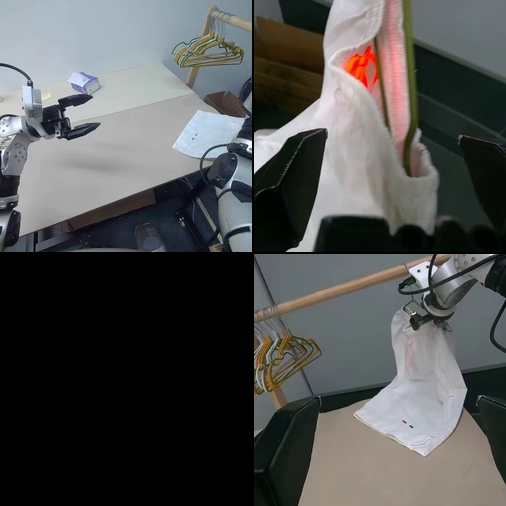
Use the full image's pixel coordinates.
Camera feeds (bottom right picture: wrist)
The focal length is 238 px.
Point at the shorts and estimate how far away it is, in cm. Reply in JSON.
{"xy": [424, 396], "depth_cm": 57.1}
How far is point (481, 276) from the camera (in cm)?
33.2
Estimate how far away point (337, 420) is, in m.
0.599
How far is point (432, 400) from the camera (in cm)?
54.6
